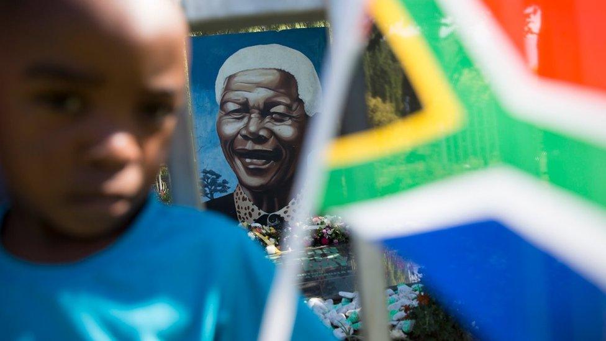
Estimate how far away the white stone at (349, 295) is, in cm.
533.4
